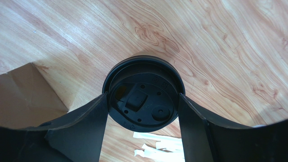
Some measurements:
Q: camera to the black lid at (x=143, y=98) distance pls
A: 140 millimeters
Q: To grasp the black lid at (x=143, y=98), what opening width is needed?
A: 76 millimeters
